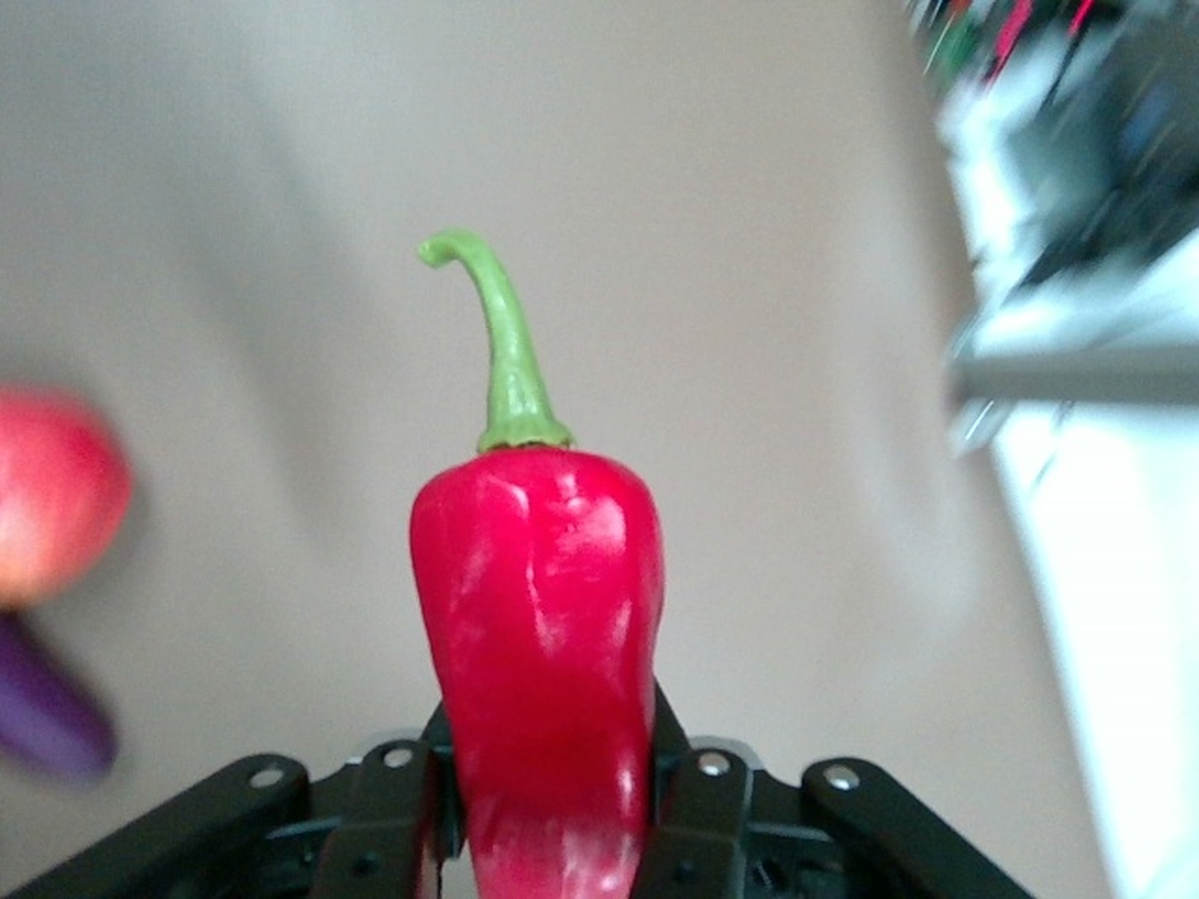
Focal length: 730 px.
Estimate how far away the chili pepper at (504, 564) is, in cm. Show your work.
Real span ~ 3.9 cm
Opposite edges: (413, 564), (662, 564)
Span in pixels = 662 - 413 = 249 px
Distance from the camera = focal length * real span / span in pixels = 730 * 3.9 / 249 = 11.4 cm
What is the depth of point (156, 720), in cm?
34.7
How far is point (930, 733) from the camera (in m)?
0.488
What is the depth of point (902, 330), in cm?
45.0
